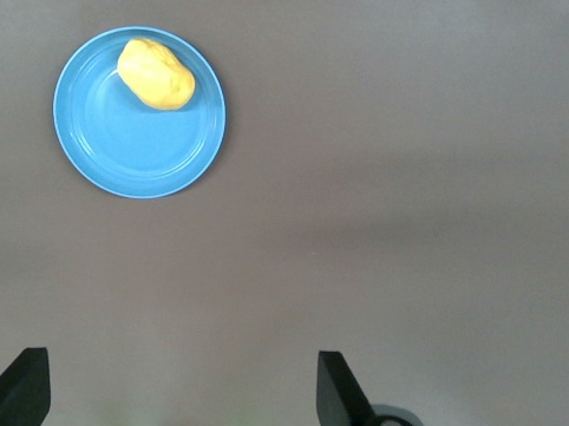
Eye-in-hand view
**Question:** TCP to the blue plate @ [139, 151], side/vertical/depth components? Answer in a sentence.
**Answer:** I'd say 0.081 meters left, 0.067 meters up and 0.407 meters forward.

**Question:** Forward gap along the gripper's axis between gripper tips and the yellow potato? Tell me briefly.
**Answer:** Close to 0.344 meters.

**Question:** How much should the hand move in the plane normal to the approach direction to point right at the yellow potato? Answer in a sentence.
**Answer:** The move is 0.058 meters left and 0.156 meters up.

